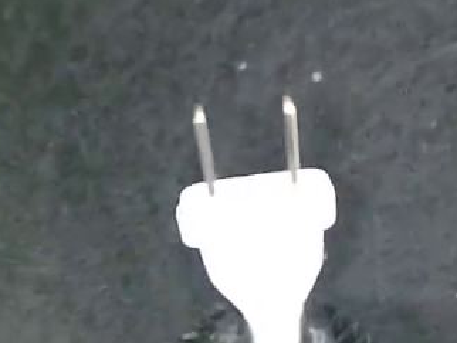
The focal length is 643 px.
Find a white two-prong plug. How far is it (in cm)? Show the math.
Pixel: (257, 235)
Edges: (176, 222), (323, 250)
Size in pixels = sqrt((323 - 176)^2 + (250 - 222)^2) = 150 px
Physical size: about 2.5 cm
Depth = focal length * physical size / size in pixels = 643 * 2.5 / 150 = 10.7 cm
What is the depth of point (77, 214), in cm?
10.9
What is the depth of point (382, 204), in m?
0.11
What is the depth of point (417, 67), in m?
0.10
